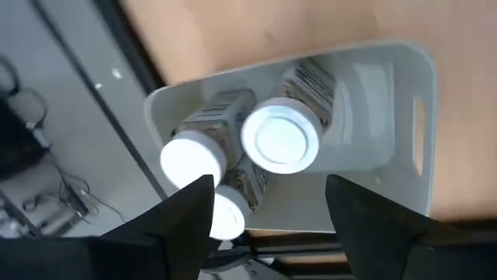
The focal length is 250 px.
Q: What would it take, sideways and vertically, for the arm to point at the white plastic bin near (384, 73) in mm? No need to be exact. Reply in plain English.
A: Before approaching the white plastic bin near (384, 73), the arm must first move 99 mm right and 38 mm up.
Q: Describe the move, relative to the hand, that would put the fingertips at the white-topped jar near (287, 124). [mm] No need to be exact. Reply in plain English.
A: The move that takes the tool tip to the white-topped jar near (287, 124), in its own frame, is 10 mm right, 17 mm up and 39 mm forward.
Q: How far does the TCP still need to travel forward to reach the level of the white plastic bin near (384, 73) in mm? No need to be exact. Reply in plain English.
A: Moving straight along its axis, the tool tip reaches the level of the white plastic bin near (384, 73) after 117 mm.
